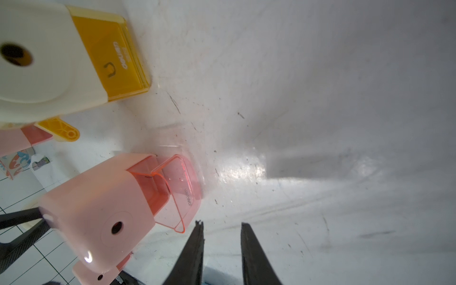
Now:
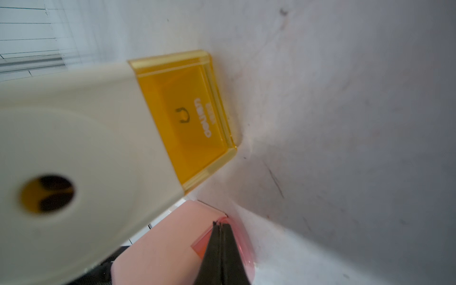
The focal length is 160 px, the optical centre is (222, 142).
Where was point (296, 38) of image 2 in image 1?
[165, 10]
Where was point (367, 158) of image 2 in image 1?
[202, 69]
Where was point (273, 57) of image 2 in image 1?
[157, 20]
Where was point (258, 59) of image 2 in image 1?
[151, 22]
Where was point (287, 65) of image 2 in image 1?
[164, 24]
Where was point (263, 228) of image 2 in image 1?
[175, 147]
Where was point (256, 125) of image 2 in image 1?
[158, 65]
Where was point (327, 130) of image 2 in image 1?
[186, 58]
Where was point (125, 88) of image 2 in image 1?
[63, 18]
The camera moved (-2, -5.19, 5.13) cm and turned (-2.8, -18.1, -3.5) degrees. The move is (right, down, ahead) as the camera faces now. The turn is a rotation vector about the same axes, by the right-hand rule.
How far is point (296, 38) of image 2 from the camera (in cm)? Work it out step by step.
Match in image 1: (165, 10)
Lens distortion: small, but non-square pixels can throw off triangulation
Depth ≈ 4.6 cm
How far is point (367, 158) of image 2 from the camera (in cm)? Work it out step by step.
Match in image 1: (202, 69)
Lens distortion: small
Corrected for the turn = (202, 69) rotated by (2.8, 18.1, 3.5) degrees = (258, 59)
Parallax in x = 258 − 367 = -109 px
Pixels from centre = 258 − 222 = 36 px
Depth = (focal length × move right − pixels from centre × move ahead) ÷ parallax = (160 × (-2) − 36 × 5.13) ÷ (-109) = (-320 − 184.68) ÷ (-109) = -504.68 ÷ (-109) = 4.6 cm
